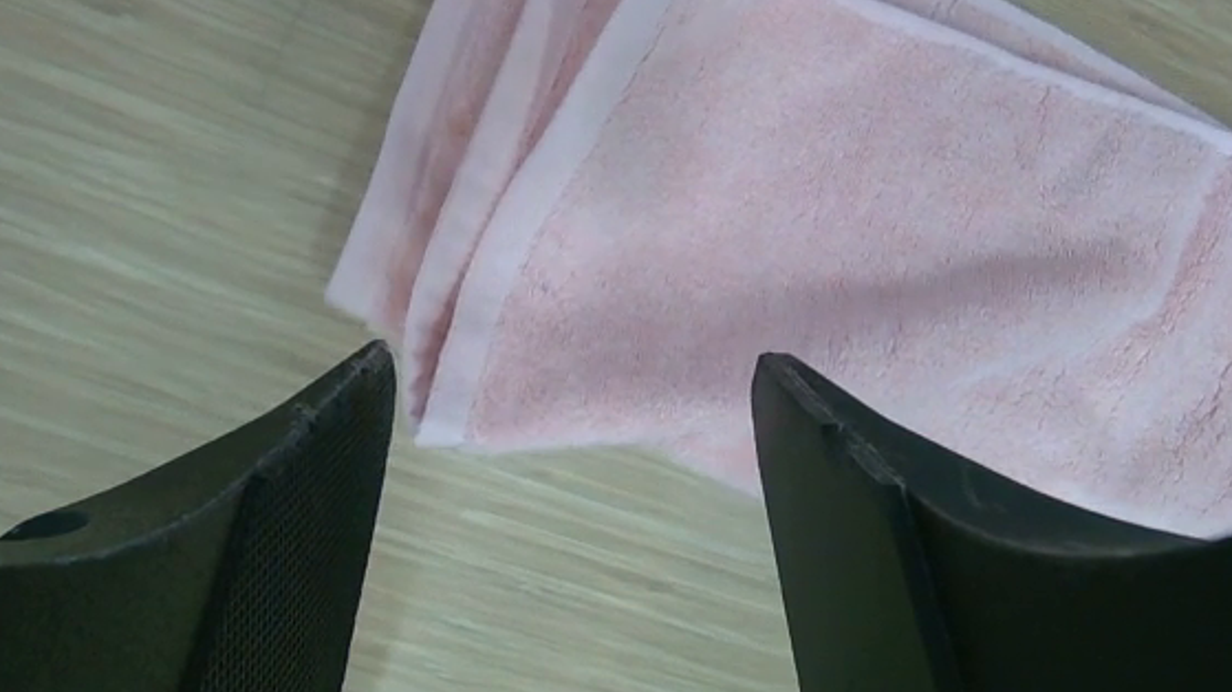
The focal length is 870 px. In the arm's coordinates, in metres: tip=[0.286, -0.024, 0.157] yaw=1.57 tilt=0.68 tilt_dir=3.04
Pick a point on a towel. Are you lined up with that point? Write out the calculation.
Towel: at (701, 150)
Where the gripper would land, going straight down: (548, 229)
Gap right in the picture ≈ 0.048 m
Gap up in the picture ≈ 0.027 m
Picture right, in the arm's axes = (cos(yaw), sin(yaw)) = (cos(1.57), sin(1.57)) = (0.001, 1.000)
Picture up, in the arm's axes = (-sin(yaw), cos(yaw)) = (-1.000, 0.001)
Move = gap right · picture right + gap up · picture up = 0.048 · (0.001, 1.000) + 0.027 · (-1.000, 0.001) = (-0.027, 0.048) m
Goal = tip + move = (0.286, -0.024) + (-0.027, 0.048) = (0.259, 0.024) m
Distance to move = √((-0.027)² + 0.048²) = 0.055 m
Lined up (within 0.02 m)? 0.055 ≥ 0.02, so no
